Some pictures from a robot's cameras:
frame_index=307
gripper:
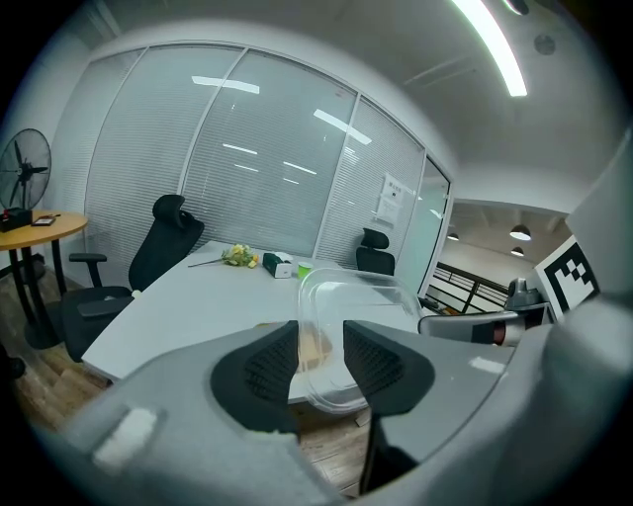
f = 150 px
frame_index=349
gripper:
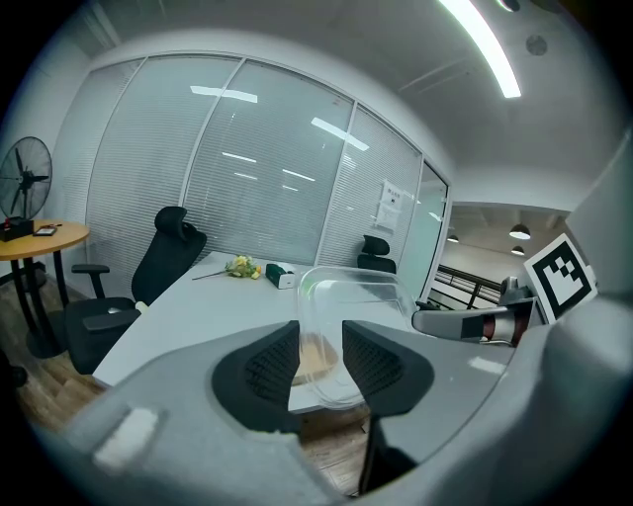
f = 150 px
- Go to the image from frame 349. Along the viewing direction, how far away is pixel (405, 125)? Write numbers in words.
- One hundred thirty-four centimetres
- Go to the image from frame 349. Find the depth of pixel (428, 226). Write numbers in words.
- One hundred ninety-three centimetres
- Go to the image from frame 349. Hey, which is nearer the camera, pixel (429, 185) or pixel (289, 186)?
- Pixel (289, 186)
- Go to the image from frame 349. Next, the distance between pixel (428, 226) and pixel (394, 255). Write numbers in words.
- Ninety-one centimetres
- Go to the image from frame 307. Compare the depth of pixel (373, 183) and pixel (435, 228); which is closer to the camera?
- Pixel (373, 183)
